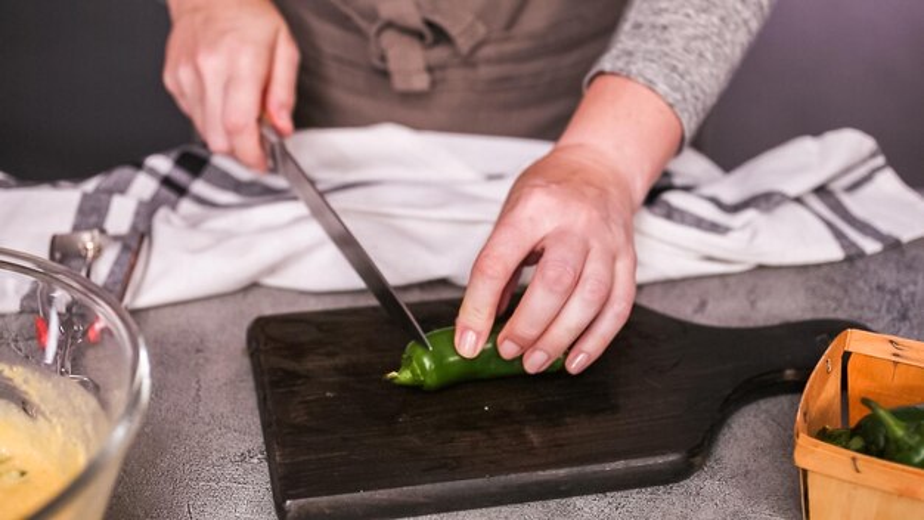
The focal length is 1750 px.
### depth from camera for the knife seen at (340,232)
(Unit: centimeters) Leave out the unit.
106.2

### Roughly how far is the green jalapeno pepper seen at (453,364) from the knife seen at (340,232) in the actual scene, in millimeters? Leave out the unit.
127

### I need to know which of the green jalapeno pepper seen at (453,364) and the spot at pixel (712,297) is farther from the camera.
spot at pixel (712,297)

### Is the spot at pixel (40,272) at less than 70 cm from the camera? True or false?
False.

